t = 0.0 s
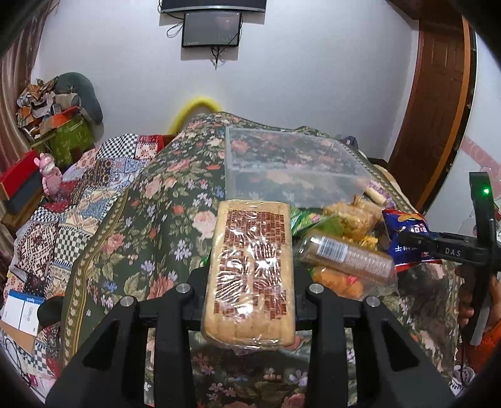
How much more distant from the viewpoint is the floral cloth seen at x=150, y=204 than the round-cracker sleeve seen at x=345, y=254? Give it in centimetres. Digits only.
15.0
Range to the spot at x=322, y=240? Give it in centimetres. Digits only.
19.5
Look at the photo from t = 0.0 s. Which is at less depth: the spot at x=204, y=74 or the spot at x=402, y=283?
spot at x=402, y=283
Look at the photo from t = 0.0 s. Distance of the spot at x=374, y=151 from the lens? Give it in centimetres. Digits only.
189.4
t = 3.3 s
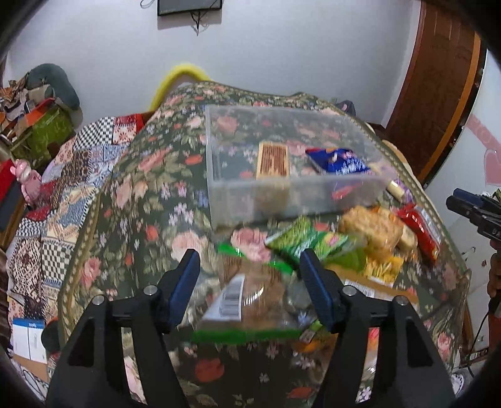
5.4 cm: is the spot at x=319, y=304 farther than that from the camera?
Yes.
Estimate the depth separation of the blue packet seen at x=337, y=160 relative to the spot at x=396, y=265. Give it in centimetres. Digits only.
8.2
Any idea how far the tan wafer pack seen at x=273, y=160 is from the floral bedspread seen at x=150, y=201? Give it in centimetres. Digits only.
16.4
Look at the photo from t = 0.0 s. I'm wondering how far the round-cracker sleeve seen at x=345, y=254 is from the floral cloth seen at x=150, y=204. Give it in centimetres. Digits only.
33.1
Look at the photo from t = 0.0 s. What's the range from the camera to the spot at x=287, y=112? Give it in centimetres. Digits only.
146.6
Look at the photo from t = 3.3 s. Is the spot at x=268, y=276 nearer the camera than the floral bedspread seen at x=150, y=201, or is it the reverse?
spot at x=268, y=276
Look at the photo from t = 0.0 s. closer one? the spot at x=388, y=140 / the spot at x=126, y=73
spot at x=126, y=73
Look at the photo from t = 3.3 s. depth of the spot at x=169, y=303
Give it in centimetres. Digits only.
6.4
